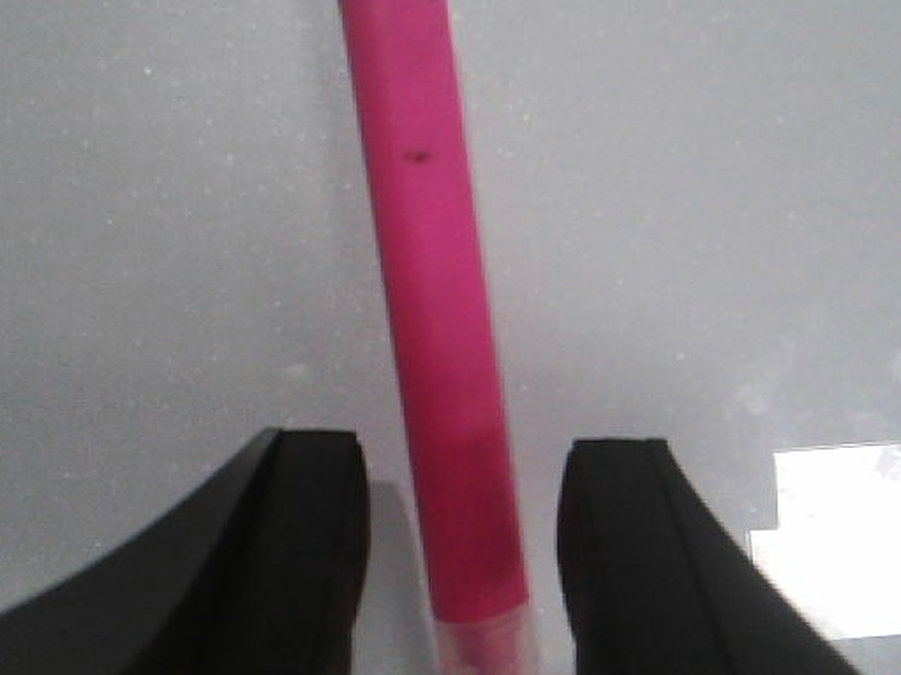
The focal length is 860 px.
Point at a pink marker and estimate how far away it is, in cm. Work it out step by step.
Pixel: (432, 268)
Edges: (391, 333), (491, 319)
Size in the image = √((491 - 391)² + (333 - 319)²) = 101 px
Real size ≈ 1.5 cm
Depth = focal length × real size / size in the image = 860 × 1.5 / 101 = 12.8 cm
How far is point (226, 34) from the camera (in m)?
0.134
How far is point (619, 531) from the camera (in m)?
0.093
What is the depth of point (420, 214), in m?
0.129
